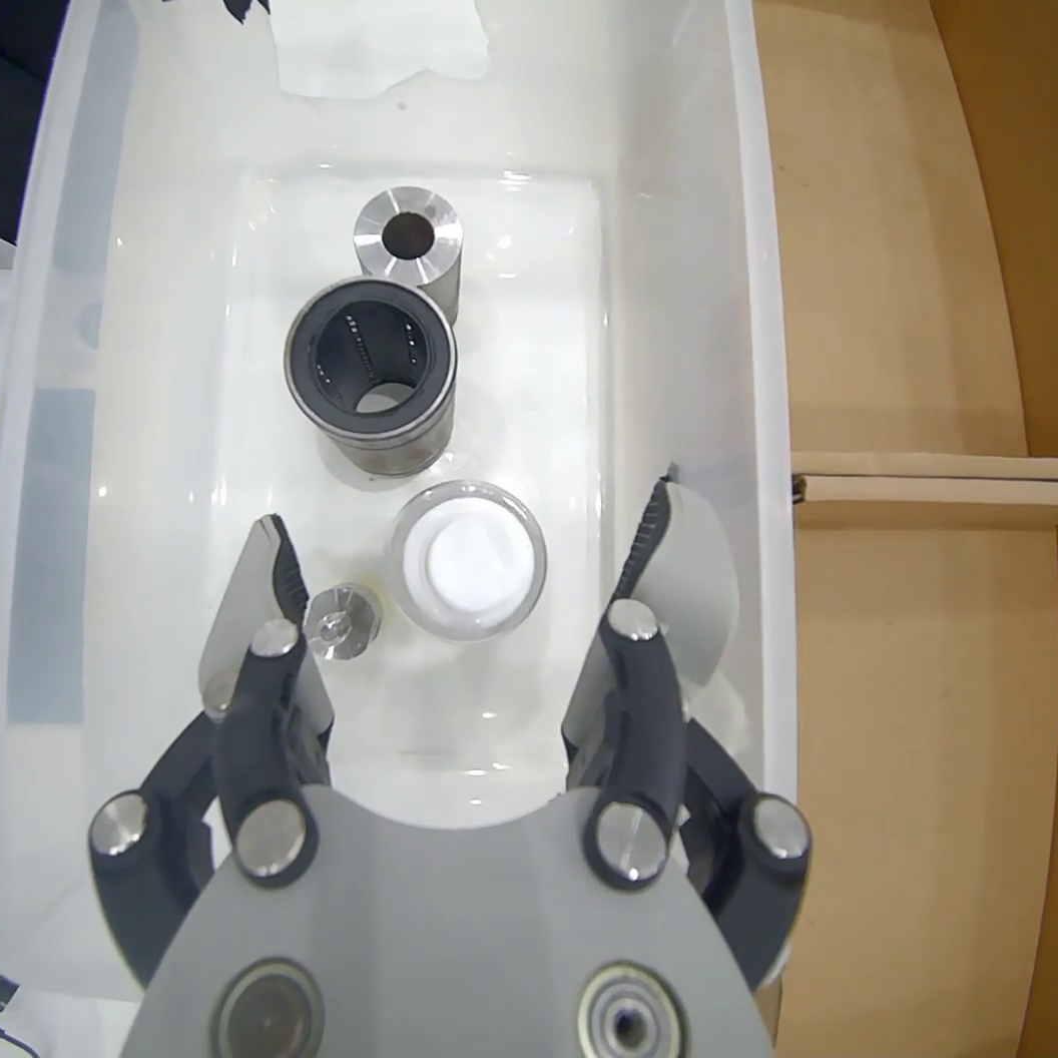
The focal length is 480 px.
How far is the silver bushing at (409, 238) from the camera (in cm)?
17.0
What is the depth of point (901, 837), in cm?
20.0
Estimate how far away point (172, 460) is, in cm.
19.0
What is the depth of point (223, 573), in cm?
20.0
